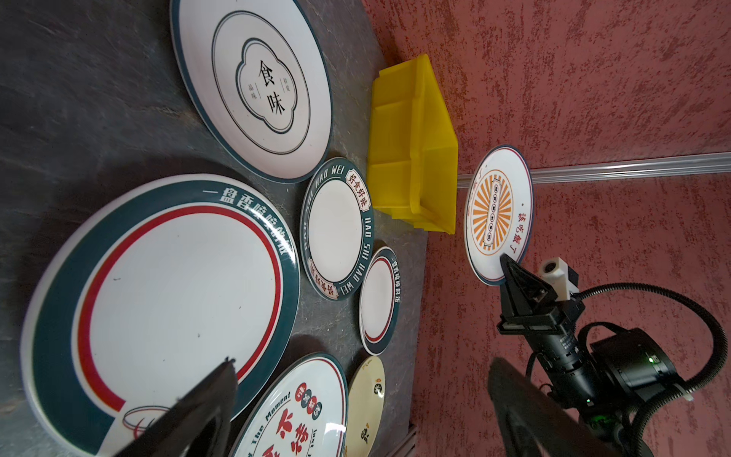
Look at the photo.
Tell me the sideways offset of the big green-rimmed plate located at x=158, y=309 relative to the end effector. Don't use digits.
Left by fourteen centimetres
Exercise: find the lateral displacement from the fingertips to the red-print plate located at x=292, y=411. Don't use digits.
Left by eight centimetres
what depth is the sunburst plate located at x=496, y=213 at
Don't use digits.
Thirty-seven centimetres
Lateral offset, tool tip to the white plate located at x=253, y=85? Don't use digits.
Left by ten centimetres
Determine the axial distance between the fingertips and the small green-rimmed plate located at x=335, y=227. Don't use digits.
Twenty-six centimetres
Sideways adjustment for the small green-rimmed plate located at x=335, y=227? Don't use digits.
Left by three centimetres
